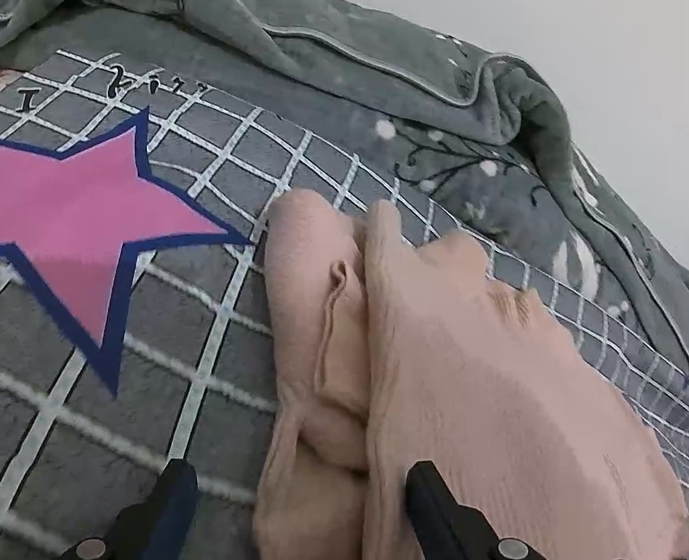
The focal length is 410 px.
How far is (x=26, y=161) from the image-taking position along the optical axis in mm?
165

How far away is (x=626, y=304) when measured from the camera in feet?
1.493

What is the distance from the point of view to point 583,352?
384 mm

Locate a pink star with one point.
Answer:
(66, 219)

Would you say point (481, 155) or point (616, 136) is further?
point (616, 136)

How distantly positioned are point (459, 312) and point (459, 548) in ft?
0.502

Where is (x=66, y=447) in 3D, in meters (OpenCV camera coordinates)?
(-0.076, 0.043, 0.087)

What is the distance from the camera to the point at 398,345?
154 mm

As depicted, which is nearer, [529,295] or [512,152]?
[529,295]

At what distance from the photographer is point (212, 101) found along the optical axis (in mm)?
268

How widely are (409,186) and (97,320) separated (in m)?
0.295

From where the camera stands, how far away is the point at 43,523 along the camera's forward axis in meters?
0.068

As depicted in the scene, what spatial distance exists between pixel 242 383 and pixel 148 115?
19.5 cm

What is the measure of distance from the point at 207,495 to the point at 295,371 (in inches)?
2.13

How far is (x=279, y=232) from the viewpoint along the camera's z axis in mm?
196

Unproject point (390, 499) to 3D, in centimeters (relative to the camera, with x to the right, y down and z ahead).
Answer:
(1.4, 6.1, 10.4)

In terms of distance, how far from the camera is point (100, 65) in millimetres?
241

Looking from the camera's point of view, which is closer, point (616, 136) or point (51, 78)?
point (51, 78)
